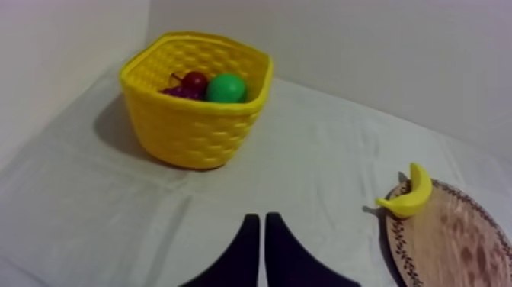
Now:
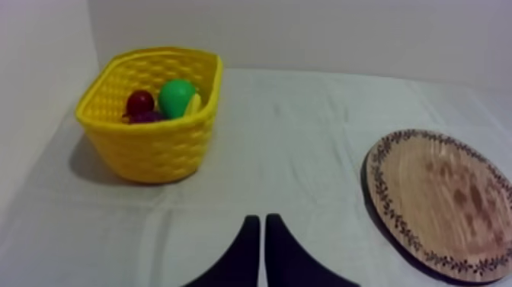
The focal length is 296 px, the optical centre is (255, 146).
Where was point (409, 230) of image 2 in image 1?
[416, 274]
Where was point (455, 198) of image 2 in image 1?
[462, 255]
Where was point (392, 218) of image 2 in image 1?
[403, 259]
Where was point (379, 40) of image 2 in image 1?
[421, 87]
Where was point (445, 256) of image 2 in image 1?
out of view
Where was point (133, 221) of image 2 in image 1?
[148, 198]
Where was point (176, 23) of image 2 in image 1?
[233, 19]
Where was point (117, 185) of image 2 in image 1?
[140, 158]
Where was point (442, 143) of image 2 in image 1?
[459, 199]
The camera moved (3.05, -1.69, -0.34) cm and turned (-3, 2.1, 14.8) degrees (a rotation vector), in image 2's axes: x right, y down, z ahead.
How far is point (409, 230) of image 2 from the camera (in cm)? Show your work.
Same point in image 1: (416, 274)
Lens distortion: too large to triangulate
Depth by eye ≈ 32.9 cm
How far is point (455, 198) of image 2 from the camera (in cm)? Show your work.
Same point in image 1: (462, 255)
Lens distortion: too large to triangulate
Depth by eye ≈ 38.3 cm
